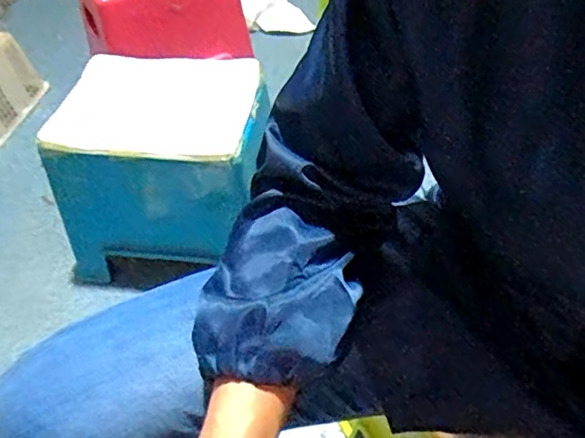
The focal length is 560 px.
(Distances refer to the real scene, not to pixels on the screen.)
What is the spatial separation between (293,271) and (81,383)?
15.2cm

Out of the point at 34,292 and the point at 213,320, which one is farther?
the point at 34,292

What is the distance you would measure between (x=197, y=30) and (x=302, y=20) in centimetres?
62.8

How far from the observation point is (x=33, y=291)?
1.02 meters

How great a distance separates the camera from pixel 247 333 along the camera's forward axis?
325 mm

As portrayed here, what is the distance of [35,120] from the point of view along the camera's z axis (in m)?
1.39

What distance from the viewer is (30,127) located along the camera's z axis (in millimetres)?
1310

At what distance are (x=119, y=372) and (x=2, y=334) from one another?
2.326ft

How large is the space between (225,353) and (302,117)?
0.522 ft

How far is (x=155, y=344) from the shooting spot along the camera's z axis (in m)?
0.38

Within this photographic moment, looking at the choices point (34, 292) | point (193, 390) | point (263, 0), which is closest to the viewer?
point (193, 390)

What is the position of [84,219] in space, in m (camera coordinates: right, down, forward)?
(-0.334, 0.000, 0.903)

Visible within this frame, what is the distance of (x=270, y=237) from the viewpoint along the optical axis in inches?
15.14

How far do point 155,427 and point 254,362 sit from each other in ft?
0.32

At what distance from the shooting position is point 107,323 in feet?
1.29

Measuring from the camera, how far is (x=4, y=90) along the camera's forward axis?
129.9 centimetres

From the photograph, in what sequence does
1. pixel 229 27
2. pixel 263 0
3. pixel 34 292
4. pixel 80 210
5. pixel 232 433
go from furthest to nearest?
pixel 263 0 → pixel 229 27 → pixel 34 292 → pixel 80 210 → pixel 232 433

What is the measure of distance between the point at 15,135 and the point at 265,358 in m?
1.14

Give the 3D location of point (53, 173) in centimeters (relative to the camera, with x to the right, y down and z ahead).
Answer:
(-36.1, -6.8, 85.0)

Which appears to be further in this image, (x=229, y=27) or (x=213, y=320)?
(x=229, y=27)

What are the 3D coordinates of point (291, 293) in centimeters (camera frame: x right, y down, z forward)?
(-0.1, 4.4, 33.6)

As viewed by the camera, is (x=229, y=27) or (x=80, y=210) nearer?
(x=80, y=210)

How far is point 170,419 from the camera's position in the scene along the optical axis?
1.225 ft
